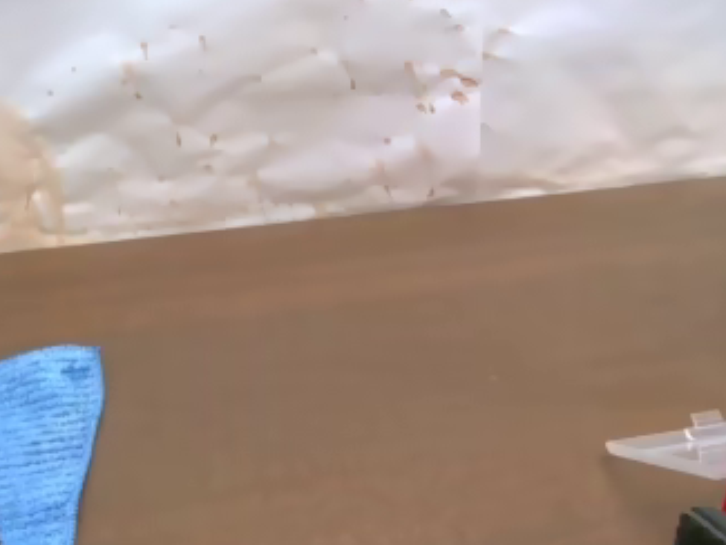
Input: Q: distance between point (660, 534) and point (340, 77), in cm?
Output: roughly 41.2 cm
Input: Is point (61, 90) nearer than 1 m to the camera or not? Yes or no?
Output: yes
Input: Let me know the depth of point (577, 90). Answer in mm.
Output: roughly 644 mm
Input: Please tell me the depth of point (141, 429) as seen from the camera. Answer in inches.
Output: roughly 15.0 in
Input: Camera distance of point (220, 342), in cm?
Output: roughly 45.6 cm
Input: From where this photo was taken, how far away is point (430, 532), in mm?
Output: roughly 320 mm
